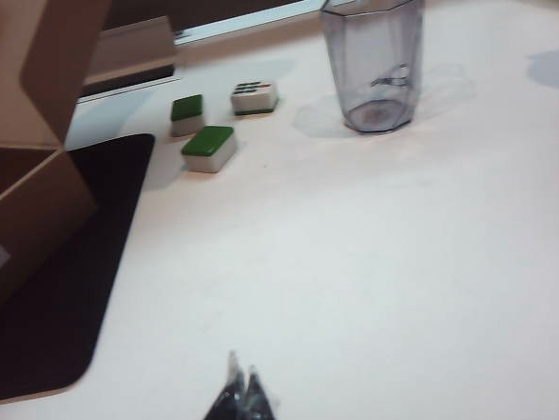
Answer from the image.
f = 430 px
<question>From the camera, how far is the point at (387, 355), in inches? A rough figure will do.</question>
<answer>It's roughly 8 in from the lens.</answer>
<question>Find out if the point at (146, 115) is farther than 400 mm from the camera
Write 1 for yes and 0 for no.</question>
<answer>1</answer>
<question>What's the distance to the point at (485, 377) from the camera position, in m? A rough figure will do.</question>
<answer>Maybe 0.20 m.</answer>
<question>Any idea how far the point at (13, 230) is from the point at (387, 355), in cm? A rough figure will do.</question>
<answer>Straight line: 25 cm.</answer>
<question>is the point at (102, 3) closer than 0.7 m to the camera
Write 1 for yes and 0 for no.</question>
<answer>1</answer>
